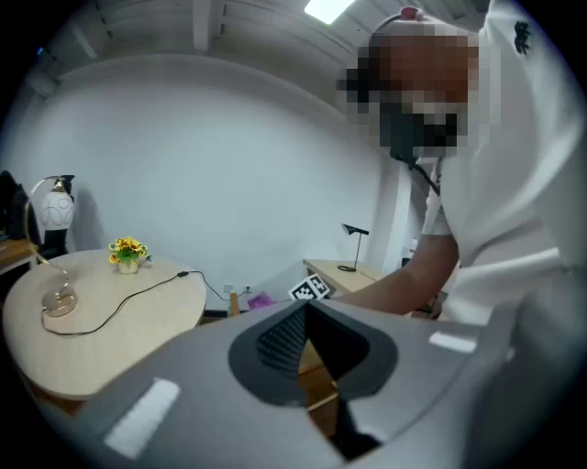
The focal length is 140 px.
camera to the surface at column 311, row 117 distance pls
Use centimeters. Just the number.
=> 127
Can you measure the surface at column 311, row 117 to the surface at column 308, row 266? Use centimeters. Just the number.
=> 163
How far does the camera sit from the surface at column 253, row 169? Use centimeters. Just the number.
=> 114
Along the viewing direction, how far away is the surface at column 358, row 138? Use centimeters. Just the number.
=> 158
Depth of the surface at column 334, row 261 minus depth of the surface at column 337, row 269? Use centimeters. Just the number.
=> 33
